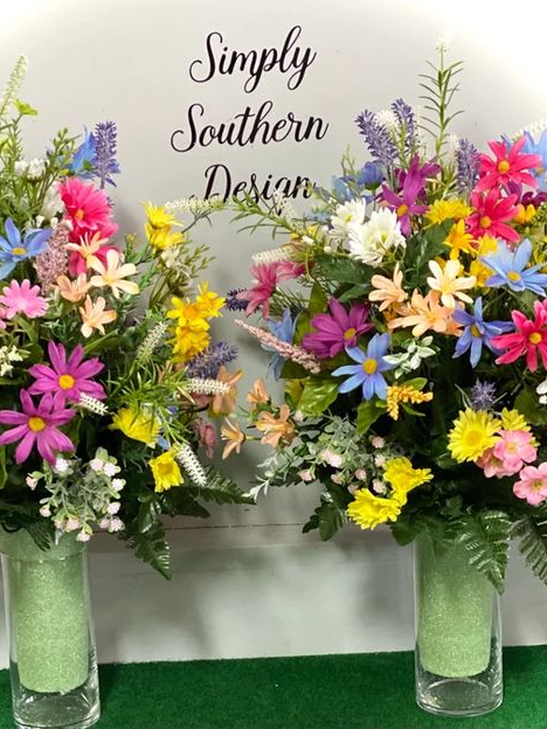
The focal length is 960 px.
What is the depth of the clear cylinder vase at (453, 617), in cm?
123.0
